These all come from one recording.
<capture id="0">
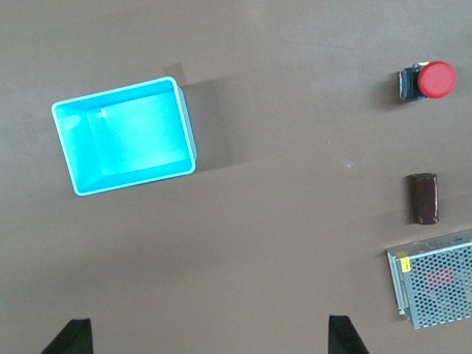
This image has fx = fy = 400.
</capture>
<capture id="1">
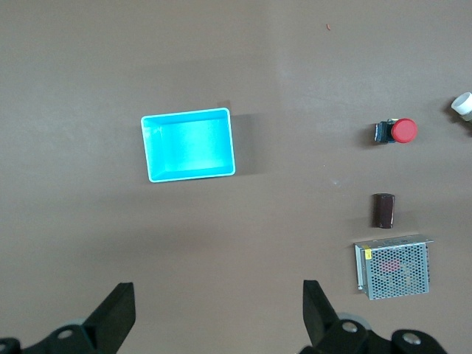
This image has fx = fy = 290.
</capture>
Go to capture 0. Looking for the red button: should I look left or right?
Right.

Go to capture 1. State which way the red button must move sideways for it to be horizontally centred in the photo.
Left.

